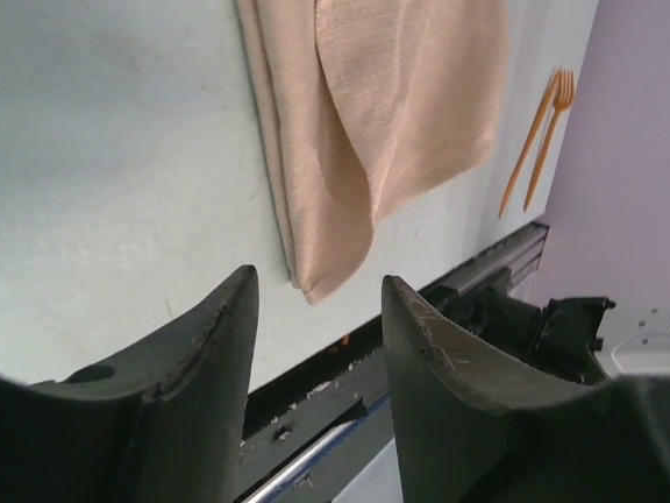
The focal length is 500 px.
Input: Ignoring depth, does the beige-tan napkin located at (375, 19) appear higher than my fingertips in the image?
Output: Yes
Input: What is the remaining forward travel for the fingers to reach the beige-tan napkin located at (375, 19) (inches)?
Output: About 6 inches
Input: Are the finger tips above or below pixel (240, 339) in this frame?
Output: Above
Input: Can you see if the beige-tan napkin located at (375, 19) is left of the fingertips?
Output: No
